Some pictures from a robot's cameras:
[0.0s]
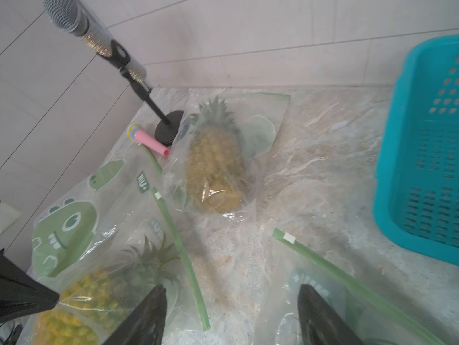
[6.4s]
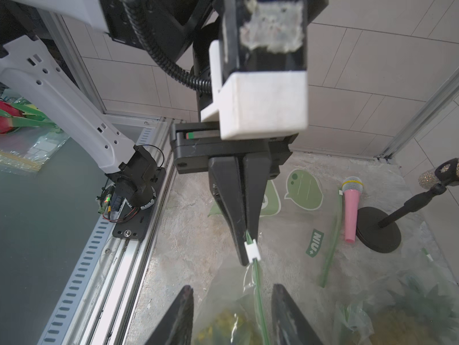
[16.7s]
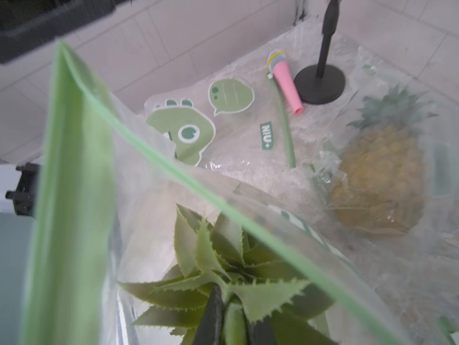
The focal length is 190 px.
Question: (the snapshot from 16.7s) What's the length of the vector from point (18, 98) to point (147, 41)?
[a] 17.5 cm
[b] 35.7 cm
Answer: [b]

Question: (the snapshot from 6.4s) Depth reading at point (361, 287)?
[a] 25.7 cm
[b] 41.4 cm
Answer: [b]

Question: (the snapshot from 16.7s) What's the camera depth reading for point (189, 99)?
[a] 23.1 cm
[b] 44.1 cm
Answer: [b]

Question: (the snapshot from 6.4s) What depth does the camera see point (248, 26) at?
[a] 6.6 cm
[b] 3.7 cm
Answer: [a]

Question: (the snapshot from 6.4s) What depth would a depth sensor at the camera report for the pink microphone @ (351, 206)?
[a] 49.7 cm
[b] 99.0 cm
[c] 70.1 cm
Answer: [a]

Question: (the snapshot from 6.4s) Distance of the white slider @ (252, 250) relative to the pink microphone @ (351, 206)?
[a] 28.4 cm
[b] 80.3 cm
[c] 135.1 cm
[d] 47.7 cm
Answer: [d]

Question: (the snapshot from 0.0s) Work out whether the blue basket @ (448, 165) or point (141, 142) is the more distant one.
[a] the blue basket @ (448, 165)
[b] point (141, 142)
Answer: [b]

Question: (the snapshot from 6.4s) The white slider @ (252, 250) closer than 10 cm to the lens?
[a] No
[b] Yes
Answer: [a]

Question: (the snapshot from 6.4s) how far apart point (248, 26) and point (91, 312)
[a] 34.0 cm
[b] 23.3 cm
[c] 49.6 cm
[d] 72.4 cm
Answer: [c]

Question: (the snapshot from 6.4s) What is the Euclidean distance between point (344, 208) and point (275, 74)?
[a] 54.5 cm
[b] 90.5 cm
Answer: [a]

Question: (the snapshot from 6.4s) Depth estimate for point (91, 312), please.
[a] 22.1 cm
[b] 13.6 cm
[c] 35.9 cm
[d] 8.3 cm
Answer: [c]

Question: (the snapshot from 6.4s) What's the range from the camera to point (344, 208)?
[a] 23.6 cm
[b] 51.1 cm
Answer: [b]

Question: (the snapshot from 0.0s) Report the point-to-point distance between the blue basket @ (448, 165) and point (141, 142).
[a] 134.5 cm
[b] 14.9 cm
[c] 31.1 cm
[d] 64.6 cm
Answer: [d]

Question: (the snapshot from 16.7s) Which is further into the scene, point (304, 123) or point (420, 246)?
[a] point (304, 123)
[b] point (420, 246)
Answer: [a]

